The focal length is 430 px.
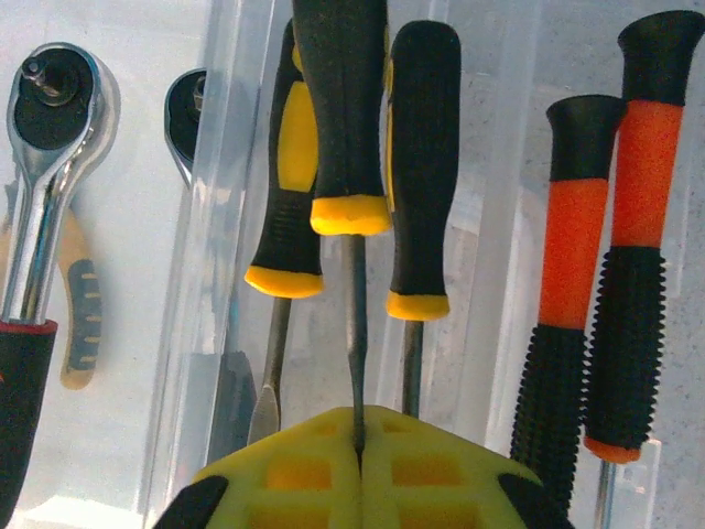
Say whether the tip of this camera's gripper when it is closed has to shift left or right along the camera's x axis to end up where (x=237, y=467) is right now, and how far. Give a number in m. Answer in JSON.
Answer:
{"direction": "left", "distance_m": 0.019}

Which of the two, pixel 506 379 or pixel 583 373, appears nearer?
pixel 583 373

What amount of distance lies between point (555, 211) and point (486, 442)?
150mm

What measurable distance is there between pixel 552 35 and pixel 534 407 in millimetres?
197

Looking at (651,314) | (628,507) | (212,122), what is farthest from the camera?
(628,507)

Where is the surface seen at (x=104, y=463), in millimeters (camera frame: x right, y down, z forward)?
(-123, 96, 210)

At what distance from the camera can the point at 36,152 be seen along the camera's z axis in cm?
12.6

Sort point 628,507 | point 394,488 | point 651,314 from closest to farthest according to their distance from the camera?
point 394,488 < point 651,314 < point 628,507

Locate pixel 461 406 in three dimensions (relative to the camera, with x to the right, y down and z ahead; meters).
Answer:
(0.052, 0.066, 0.208)

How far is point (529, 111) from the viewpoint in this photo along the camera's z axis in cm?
21.0

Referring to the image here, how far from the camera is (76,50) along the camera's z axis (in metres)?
0.126

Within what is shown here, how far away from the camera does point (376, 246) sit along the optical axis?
20.9cm

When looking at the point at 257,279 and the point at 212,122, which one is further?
the point at 212,122

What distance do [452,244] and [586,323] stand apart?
118 millimetres

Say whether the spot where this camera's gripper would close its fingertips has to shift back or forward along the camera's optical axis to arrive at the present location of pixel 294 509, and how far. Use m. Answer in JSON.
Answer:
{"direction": "back", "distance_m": 0.035}

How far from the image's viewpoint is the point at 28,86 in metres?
0.125

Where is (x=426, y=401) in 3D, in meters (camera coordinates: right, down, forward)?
(0.035, 0.064, 0.207)

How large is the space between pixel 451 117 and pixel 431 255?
0.093ft

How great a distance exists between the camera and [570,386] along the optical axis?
8.9 centimetres

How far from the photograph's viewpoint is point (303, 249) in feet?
0.298

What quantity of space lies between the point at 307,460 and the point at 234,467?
0.012 meters

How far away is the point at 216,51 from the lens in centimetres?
21.3

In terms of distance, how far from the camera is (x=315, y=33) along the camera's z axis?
0.072m

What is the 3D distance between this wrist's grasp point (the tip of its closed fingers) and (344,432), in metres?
0.017

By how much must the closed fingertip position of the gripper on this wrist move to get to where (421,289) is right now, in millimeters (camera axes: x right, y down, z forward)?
(12, -31, -6)

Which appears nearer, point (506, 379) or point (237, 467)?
point (237, 467)

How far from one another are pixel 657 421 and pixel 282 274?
0.210 metres
